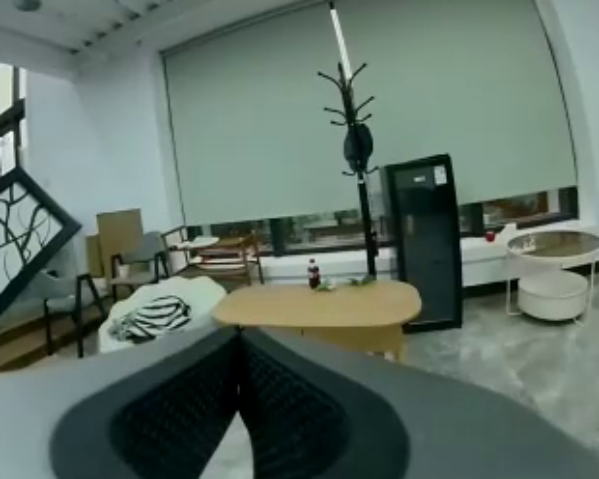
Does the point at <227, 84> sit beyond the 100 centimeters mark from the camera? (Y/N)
Y.

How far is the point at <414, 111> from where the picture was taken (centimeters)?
~209.8 centimeters.

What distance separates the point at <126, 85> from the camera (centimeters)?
~228.5 centimeters.

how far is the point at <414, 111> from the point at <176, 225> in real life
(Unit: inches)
~89.7 inches.

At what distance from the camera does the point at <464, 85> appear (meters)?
~1.979 meters.

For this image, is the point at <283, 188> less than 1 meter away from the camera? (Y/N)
N.

